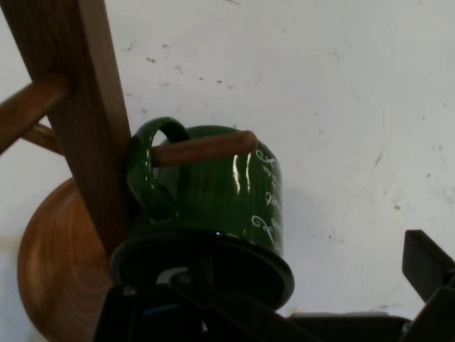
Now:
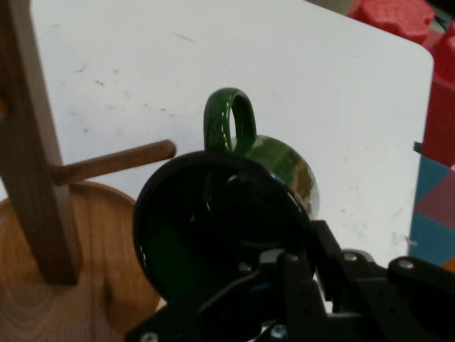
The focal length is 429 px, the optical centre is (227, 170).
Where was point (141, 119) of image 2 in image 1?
[198, 94]
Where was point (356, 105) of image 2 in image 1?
[426, 57]
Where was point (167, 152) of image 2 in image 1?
moved
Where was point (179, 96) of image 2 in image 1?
[234, 66]
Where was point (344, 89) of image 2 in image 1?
[410, 41]
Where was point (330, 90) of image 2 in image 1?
[395, 43]
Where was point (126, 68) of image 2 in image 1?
[175, 41]
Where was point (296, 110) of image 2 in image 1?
[361, 69]
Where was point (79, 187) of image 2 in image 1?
hidden
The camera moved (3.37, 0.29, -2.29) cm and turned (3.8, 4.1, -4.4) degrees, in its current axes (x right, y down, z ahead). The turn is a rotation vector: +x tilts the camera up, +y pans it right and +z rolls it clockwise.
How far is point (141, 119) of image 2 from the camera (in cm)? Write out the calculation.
Same point in image 1: (198, 94)
Lens distortion: small
Without the rotation = (198, 94) rotated by (-3.8, -4.1, 4.4) degrees = (172, 119)
Parallax in x = 172 - 141 = 31 px
Pixels from centre = 172 - 227 = -55 px
Depth = (focal length * move right - pixels from centre * move ahead) / parallax = (429 * 3.37 - (-55) * (-2.29)) / 31 = (1445.73 - 125.95) / 31 = 1319.78 / 31 = 42.6 cm
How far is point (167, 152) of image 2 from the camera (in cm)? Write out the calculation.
Same point in image 1: it moved, so can't triangulate
Depth: about 20.2 cm
